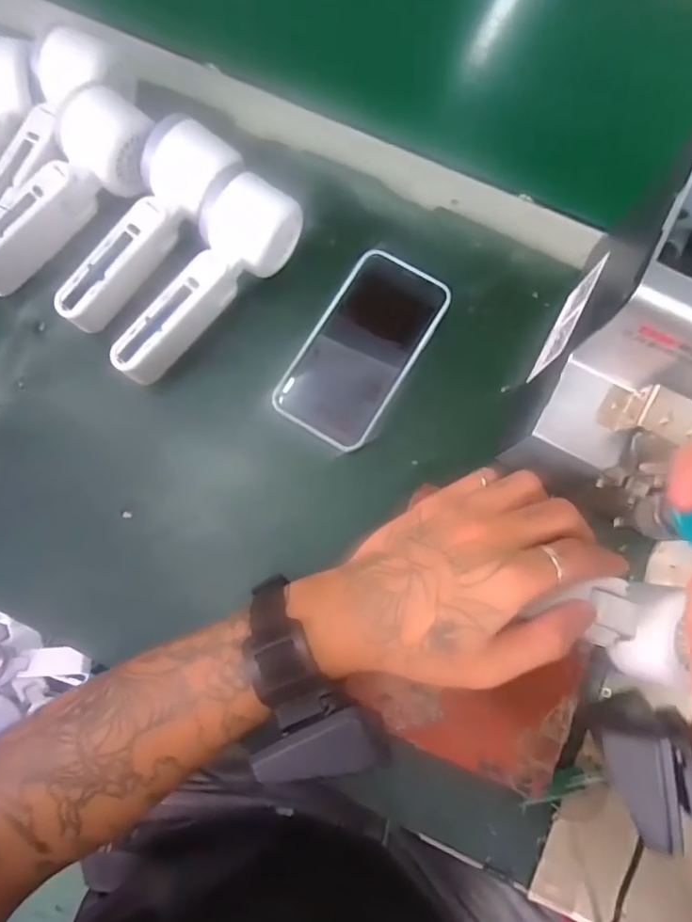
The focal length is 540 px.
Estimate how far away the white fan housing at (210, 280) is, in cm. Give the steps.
Edges: (278, 188), (144, 385)
True size across the line of sight ≈ 16.8 cm
Size in the image = √((278 − 144)² + (385 − 188)²) = 238 px
Distance = focal length × true size / size in the image = 540 × 16.8 / 238 = 38.1 cm
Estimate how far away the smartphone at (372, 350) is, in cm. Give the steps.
Edges: (412, 267), (309, 432)
True size across the line of sight ≈ 13.9 cm
Size in the image = √((412 − 309)² + (432 − 267)²) = 195 px
Distance = focal length × true size / size in the image = 540 × 13.9 / 195 = 38.5 cm
